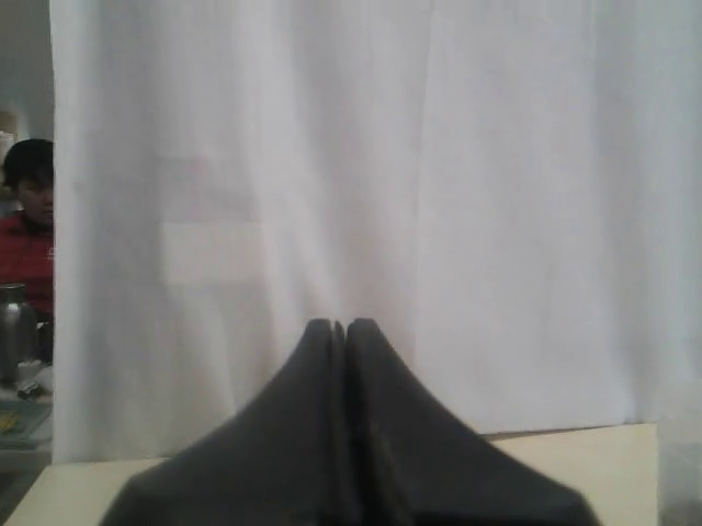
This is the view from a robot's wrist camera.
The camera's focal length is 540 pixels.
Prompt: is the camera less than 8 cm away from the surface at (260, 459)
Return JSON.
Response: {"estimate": true}

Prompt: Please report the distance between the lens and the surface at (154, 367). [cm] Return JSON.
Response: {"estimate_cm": 65.2}

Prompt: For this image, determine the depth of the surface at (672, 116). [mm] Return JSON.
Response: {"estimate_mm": 697}

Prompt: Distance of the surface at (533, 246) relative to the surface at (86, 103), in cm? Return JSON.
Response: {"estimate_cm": 55.8}

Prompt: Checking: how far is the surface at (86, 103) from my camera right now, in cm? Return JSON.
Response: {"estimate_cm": 60.3}

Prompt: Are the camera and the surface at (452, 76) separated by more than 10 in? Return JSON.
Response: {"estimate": true}

